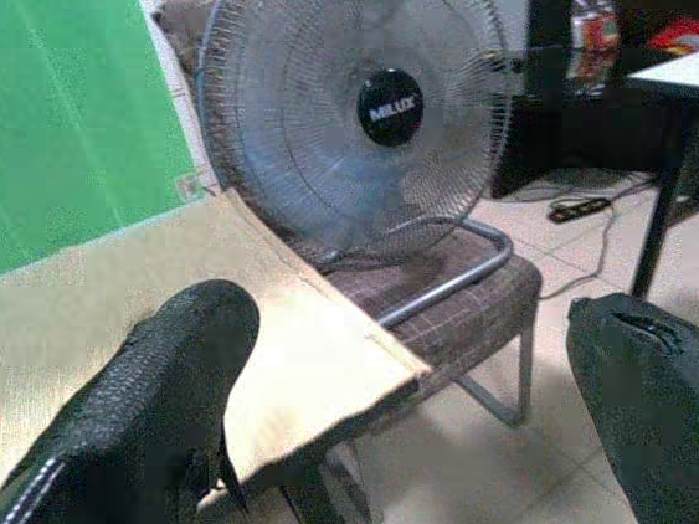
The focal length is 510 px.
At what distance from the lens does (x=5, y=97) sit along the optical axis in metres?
0.400

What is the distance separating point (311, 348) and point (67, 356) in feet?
0.566

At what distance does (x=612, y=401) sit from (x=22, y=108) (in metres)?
0.466

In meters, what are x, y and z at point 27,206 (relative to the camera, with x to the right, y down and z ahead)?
(-0.274, -0.047, 0.440)

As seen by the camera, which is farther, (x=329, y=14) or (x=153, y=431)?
(x=329, y=14)

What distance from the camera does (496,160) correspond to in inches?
27.19

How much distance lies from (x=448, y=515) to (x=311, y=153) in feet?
2.105

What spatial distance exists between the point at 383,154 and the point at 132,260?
305 mm

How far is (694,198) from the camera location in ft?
2.403

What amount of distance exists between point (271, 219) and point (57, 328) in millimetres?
286

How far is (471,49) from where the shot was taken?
62.1cm

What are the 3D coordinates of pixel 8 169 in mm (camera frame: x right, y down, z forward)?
(-278, -75, 421)

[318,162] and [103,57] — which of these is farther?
[318,162]

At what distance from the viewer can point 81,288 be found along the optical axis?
0.415 m

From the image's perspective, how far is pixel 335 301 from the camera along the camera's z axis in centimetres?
33.8

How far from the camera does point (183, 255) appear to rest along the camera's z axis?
1.404 ft

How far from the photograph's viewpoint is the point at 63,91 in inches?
16.33

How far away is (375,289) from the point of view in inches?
29.63

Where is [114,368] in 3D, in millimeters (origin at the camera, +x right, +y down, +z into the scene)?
(-32, 14, 69)

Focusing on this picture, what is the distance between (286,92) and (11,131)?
0.857 feet

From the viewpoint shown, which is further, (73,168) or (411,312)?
(411,312)

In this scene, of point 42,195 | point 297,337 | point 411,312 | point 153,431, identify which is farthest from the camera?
point 411,312

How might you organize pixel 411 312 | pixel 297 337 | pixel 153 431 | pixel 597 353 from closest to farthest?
1. pixel 153 431
2. pixel 597 353
3. pixel 297 337
4. pixel 411 312
